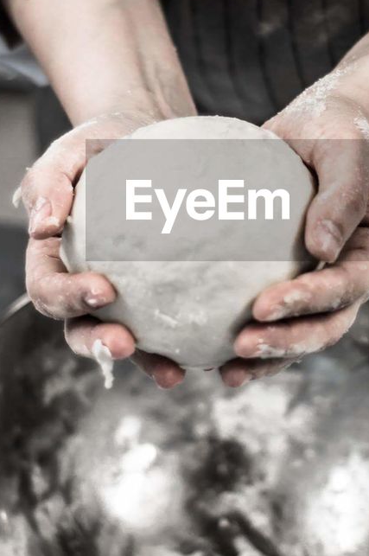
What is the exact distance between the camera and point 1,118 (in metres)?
2.46

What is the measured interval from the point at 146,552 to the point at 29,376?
171mm

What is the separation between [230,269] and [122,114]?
175 millimetres

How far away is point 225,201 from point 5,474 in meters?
0.31

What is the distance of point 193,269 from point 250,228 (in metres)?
0.05

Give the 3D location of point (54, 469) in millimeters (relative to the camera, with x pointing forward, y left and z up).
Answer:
(887, 107, -156)

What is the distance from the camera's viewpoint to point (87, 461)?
907 millimetres

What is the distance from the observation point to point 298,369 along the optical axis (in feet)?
3.10

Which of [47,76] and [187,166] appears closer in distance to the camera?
[187,166]

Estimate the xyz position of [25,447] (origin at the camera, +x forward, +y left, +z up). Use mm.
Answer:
(881, 129, -137)

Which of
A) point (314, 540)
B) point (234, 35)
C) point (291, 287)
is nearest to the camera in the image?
point (291, 287)

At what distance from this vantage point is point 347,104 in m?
0.76

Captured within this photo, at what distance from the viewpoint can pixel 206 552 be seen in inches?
34.0

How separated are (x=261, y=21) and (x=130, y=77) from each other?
219 mm

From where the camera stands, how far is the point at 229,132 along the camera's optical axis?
2.36 ft

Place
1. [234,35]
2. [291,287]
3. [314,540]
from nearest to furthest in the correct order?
[291,287] < [314,540] < [234,35]

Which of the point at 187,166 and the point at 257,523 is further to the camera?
the point at 257,523

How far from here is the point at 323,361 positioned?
94 cm

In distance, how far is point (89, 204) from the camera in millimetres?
723

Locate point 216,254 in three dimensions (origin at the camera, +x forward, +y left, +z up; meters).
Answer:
(0.70, -0.02, 0.02)

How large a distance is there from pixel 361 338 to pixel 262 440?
0.40 feet

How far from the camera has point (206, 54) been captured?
1079mm

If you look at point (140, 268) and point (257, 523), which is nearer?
point (140, 268)
